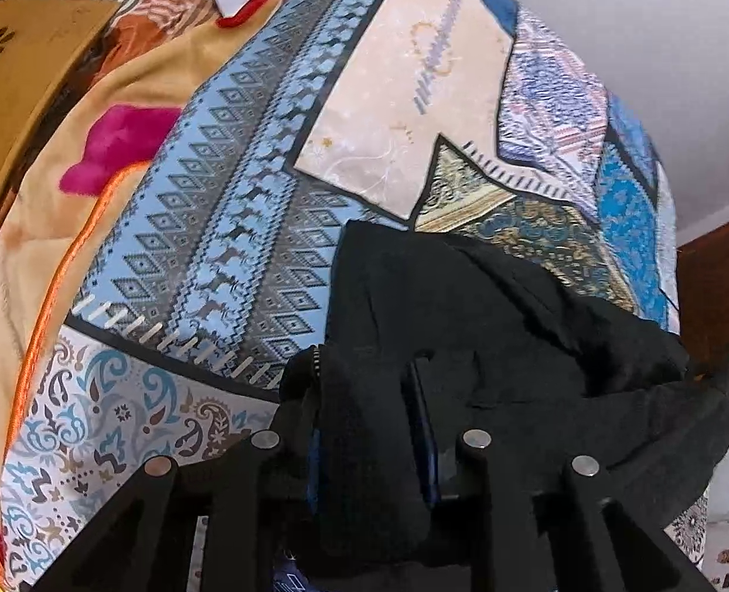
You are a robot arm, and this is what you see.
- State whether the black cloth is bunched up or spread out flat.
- Bunched up
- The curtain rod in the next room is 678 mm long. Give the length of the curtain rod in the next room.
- The curtain rod in the next room is 678 mm long.
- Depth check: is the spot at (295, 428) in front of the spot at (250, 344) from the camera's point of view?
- yes
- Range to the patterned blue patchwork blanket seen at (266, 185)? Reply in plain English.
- 8.2 inches, roughly.
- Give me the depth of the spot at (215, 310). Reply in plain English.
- Roughly 6.9 inches.
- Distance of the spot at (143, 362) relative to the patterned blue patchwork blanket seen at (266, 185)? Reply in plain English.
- approx 5.0 inches
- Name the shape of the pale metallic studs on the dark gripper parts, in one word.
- Round
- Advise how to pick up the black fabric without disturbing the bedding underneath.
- Pinch only the black layer, lift gently
